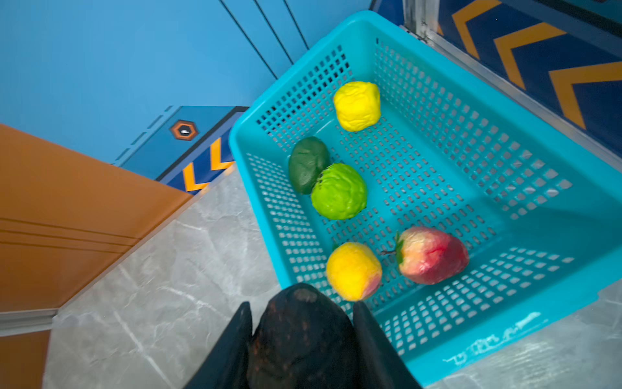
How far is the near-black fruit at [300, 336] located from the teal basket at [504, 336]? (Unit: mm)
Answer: 163 millimeters
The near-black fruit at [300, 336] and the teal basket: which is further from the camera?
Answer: The teal basket
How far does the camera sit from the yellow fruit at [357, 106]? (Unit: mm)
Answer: 305 millimeters
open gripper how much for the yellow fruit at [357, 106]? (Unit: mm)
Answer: 63 millimeters
